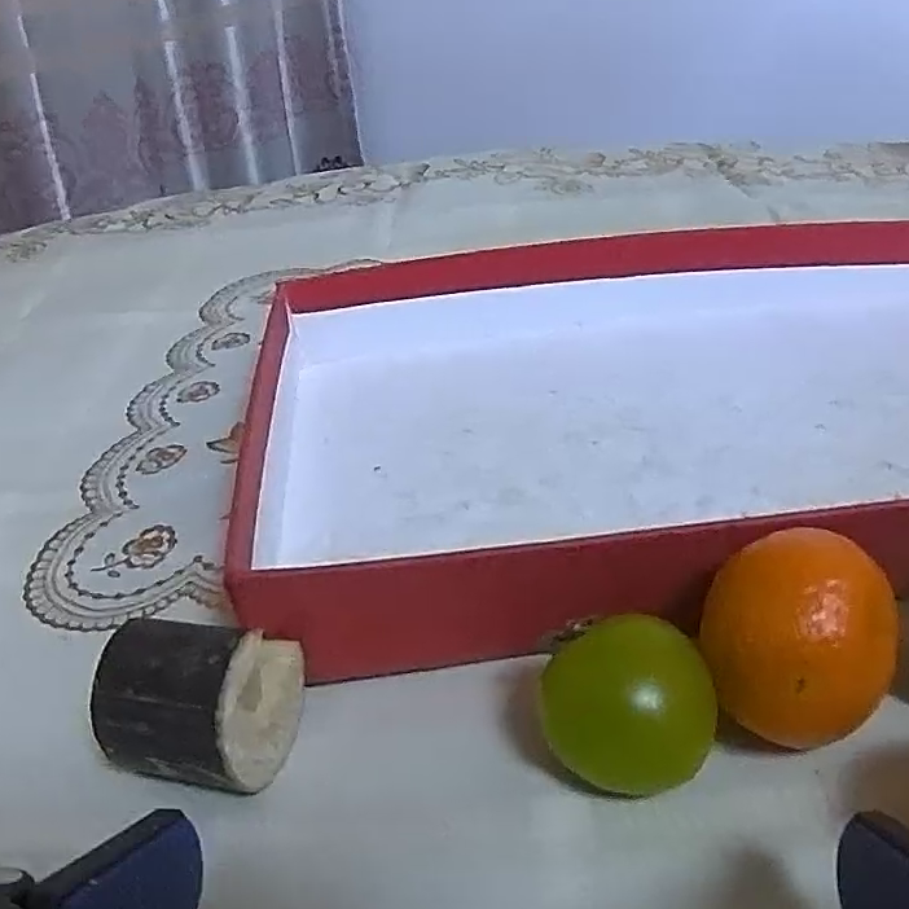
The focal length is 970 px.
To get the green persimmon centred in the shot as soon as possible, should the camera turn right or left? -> Right
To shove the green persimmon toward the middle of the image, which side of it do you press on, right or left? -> Right
